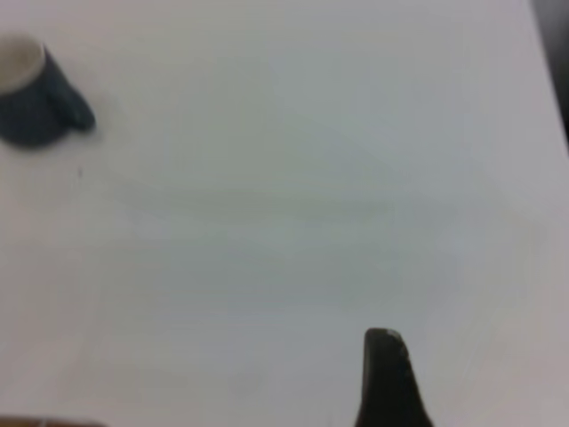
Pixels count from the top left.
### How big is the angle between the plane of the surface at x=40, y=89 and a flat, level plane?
82°

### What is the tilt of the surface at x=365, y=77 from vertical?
90°

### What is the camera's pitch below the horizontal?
60°

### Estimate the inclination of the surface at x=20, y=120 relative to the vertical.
2°

